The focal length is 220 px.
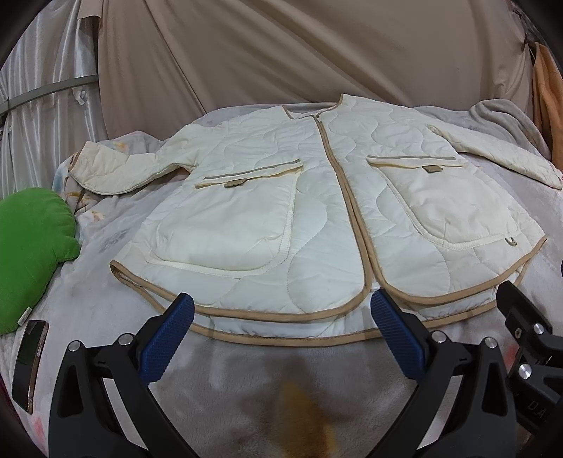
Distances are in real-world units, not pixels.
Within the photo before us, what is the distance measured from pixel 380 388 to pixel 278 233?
0.460ft

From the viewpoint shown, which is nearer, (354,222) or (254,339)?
(254,339)

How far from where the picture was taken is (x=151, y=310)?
6.56 inches

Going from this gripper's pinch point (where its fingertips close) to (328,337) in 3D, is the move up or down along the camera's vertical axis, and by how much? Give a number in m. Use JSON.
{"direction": "down", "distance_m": 0.028}

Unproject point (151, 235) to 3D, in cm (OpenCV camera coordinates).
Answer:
(-15.4, 0.7, 22.6)

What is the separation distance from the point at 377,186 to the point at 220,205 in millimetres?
172

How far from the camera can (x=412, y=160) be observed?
244mm

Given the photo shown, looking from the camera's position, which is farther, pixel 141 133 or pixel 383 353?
pixel 141 133

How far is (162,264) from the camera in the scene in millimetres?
186

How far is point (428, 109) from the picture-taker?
493 millimetres

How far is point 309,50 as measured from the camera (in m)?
0.432

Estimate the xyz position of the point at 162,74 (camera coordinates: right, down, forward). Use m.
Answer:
(-0.374, -0.486, 0.471)

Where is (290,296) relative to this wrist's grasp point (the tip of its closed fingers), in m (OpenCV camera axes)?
(0.006, 0.008, 0.002)

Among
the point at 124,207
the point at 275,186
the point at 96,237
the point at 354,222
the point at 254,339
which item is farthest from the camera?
the point at 124,207

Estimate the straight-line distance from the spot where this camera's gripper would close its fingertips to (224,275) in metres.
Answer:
0.053

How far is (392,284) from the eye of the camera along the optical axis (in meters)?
0.121

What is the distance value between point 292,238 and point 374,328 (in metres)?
0.094

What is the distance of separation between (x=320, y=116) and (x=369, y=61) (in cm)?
26.5

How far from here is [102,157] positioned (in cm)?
44.8

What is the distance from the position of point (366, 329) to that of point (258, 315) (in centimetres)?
6.6

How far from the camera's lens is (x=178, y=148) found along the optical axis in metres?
0.447

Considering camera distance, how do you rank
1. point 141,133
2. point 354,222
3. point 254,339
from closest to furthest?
1. point 254,339
2. point 354,222
3. point 141,133

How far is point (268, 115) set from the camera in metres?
0.509

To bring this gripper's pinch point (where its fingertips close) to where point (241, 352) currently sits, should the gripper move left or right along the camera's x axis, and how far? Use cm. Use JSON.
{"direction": "left", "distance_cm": 2.6}

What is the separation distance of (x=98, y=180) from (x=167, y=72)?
0.385 meters

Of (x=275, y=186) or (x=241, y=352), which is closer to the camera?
(x=241, y=352)

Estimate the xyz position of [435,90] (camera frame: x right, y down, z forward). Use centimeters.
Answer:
(48.6, -43.8, 44.5)
